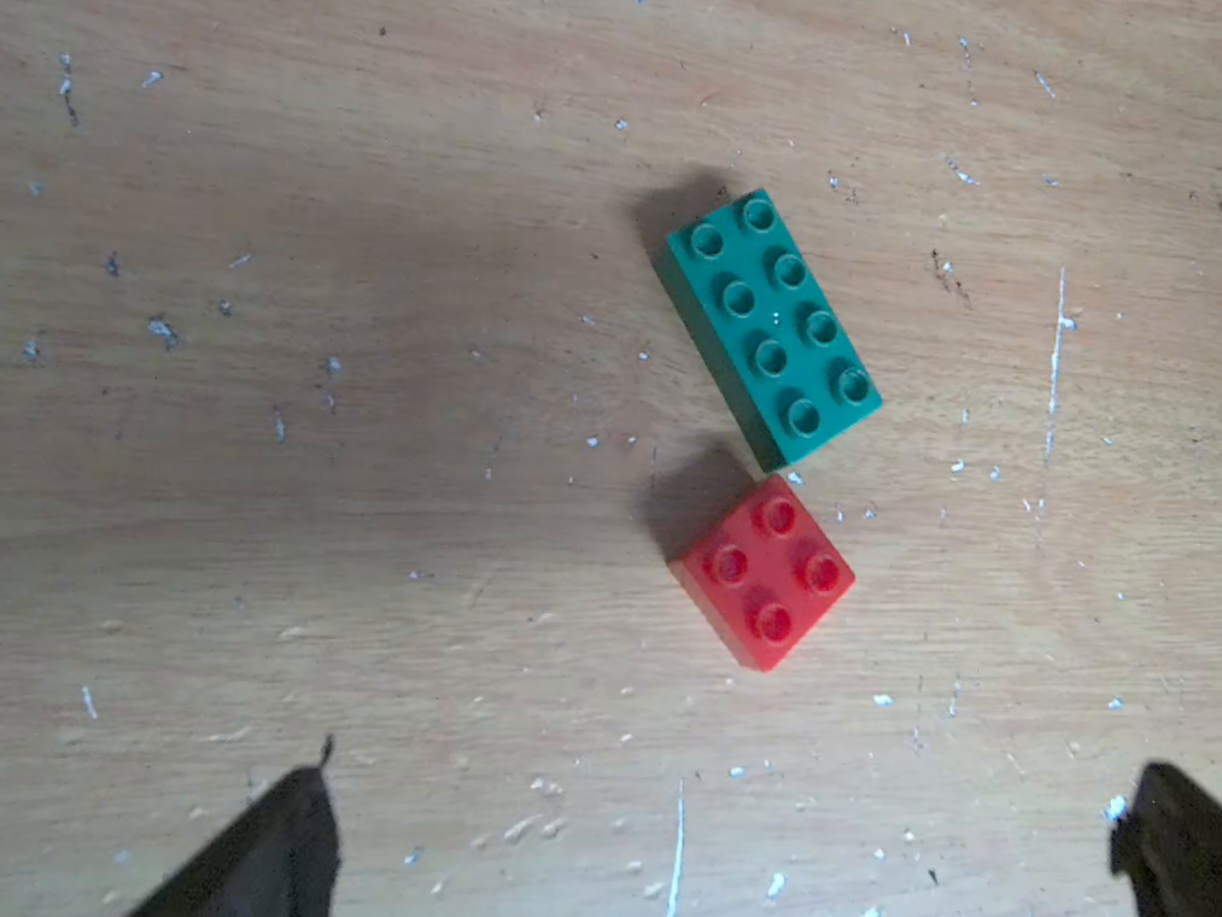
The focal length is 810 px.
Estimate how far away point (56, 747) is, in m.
0.17
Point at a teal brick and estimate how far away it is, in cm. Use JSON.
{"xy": [771, 339], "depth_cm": 20.8}
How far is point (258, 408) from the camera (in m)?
0.19
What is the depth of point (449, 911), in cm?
17.7
